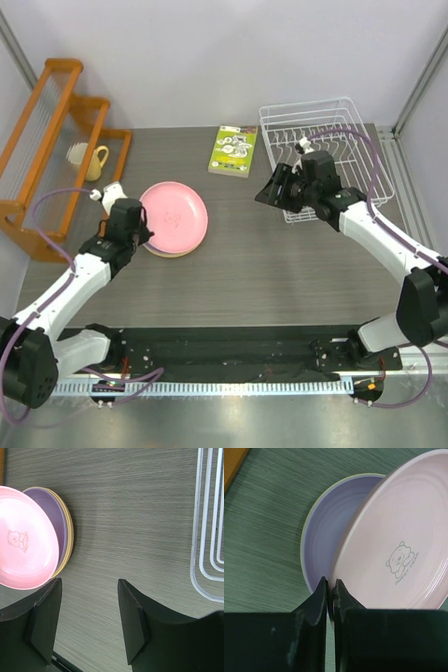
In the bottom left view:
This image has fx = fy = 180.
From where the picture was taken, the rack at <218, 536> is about 22.9cm away.
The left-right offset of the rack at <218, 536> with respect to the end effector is 16.1cm right.
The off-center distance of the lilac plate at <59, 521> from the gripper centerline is 6.2cm left.
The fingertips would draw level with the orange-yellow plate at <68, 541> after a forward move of 16.3cm.
